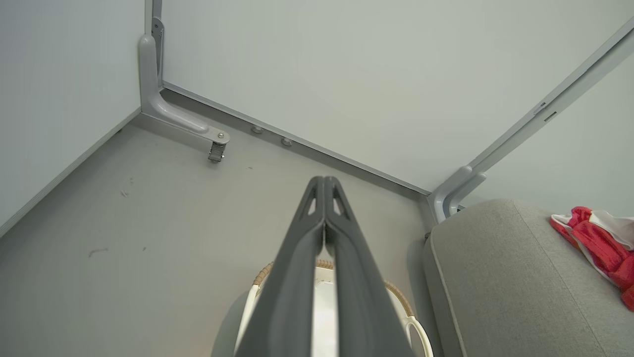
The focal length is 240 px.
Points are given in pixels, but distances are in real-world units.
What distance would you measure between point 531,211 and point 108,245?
0.902m

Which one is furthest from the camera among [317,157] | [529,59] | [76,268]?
[317,157]

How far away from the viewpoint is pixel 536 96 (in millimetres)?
643

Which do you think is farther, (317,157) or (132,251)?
(317,157)

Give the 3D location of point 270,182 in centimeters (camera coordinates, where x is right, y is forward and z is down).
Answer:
(-14.7, 73.9, -1.9)

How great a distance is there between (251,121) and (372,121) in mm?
378

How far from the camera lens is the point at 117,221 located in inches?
19.24

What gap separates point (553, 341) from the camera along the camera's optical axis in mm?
365

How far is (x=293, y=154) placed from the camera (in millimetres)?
869

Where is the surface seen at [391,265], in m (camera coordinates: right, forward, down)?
(0.220, 0.724, 0.232)

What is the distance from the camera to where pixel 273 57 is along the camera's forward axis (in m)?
0.628

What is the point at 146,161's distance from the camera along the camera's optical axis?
1.985 feet

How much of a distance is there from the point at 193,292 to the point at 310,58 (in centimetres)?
61.4

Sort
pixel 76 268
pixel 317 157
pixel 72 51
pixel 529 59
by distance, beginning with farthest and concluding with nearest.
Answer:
pixel 317 157 → pixel 529 59 → pixel 76 268 → pixel 72 51

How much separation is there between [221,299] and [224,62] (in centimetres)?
59.6

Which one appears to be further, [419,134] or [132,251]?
[419,134]

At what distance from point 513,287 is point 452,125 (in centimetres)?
47.5

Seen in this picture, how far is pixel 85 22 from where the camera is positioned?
343mm

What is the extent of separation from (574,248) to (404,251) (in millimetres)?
414

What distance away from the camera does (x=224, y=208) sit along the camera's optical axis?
617 mm

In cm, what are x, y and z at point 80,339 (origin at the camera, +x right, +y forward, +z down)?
(-37.9, 35.4, 24.0)

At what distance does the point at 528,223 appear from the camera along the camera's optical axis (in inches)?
19.68
